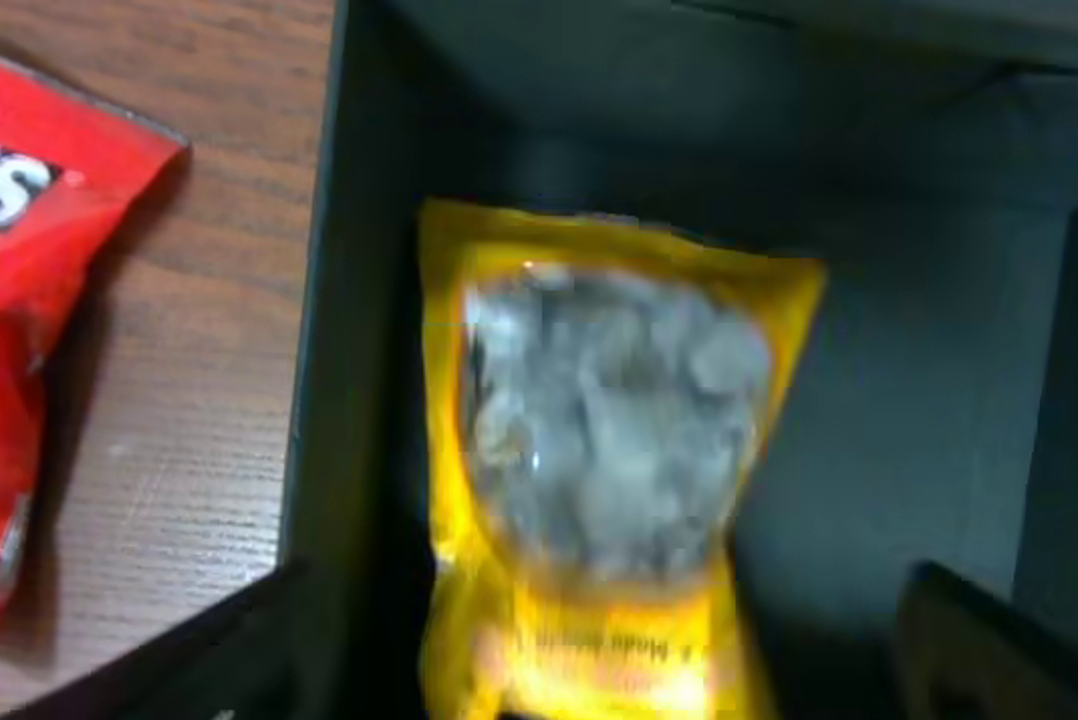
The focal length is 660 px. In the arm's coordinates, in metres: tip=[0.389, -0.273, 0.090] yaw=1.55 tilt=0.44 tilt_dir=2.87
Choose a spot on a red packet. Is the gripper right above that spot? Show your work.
Red packet: pixel (21, 303)
Going straight down, the gripper lands at: (579, 502)
Error right in the picture ~ -0.134 m
Error up in the picture ~ 0.044 m
Picture right, in the arm's axes = (cos(yaw), sin(yaw)) = (cos(1.55), sin(1.55)) = (0.021, 1.000)
Picture up, in the arm's axes = (-sin(yaw), cos(yaw)) = (-1.000, 0.021)
Move = error right * picture right + error up * picture up = -0.134 * (0.021, 1.000) + 0.044 * (-1.000, 0.021) = (-0.047, -0.133) m
Target = tip + move = (0.389, -0.273) + (-0.047, -0.133) = (0.342, -0.406) m
Distance to move = sqrt((-0.047)**2 + (-0.133)**2) = 0.141 m
Lined up (within 0.02 m)? 0.141 >= 0.02, so no
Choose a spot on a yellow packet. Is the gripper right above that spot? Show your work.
Yellow packet: pixel (607, 444)
Going straight down, the gripper lands at: (579, 502)
Error right in the picture ~ 0.006 m
Error up in the picture ~ 0.013 m
Picture right, in the arm's axes = (cos(yaw), sin(yaw)) = (cos(1.55), sin(1.55)) = (0.021, 1.000)
Picture up, in the arm's axes = (-sin(yaw), cos(yaw)) = (-1.000, 0.021)
Move = error right * picture right + error up * picture up = 0.006 * (0.021, 1.000) + 0.013 * (-1.000, 0.021) = (-0.013, 0.006) m
Target = tip + move = (0.389, -0.273) + (-0.013, 0.006) = (0.376, -0.267) m
Distance to move = sqrt((-0.013)**2 + 0.006**2) = 0.014 m
Lined up (within 0.02 m)? 0.014 < 0.02, so yes
